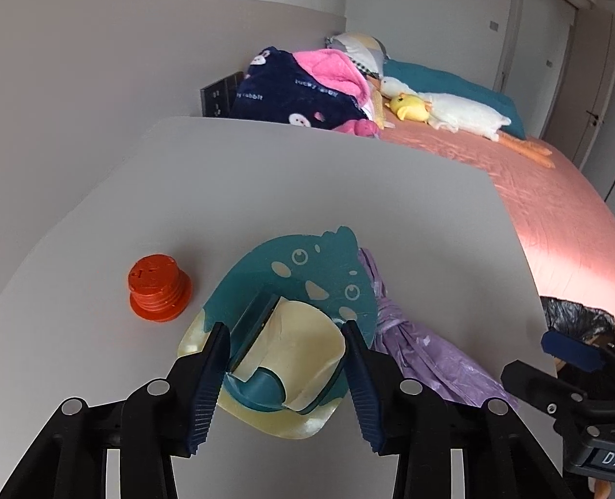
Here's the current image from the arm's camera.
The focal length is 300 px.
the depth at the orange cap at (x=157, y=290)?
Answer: 161 mm
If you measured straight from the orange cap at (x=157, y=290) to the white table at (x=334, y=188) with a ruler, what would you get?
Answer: 207 mm
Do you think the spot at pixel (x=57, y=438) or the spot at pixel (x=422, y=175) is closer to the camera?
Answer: The spot at pixel (x=57, y=438)
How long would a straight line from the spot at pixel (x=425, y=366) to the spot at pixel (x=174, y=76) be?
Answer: 478 mm
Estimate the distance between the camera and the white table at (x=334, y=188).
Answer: 307 mm
